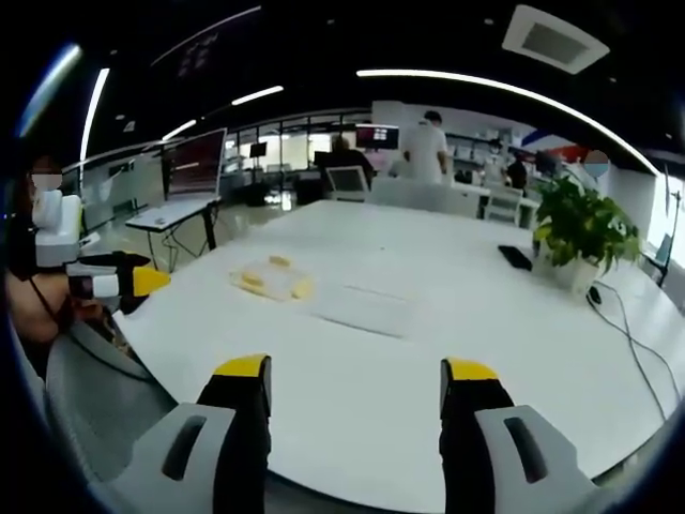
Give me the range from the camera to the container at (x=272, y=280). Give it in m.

0.48 meters

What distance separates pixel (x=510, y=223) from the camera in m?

2.60 meters

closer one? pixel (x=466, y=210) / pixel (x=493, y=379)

pixel (x=493, y=379)

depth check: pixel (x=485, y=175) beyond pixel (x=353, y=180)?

yes

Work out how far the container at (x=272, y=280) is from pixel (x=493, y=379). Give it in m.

0.47 meters

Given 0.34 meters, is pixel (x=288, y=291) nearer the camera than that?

no

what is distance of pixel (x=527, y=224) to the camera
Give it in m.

2.51 meters

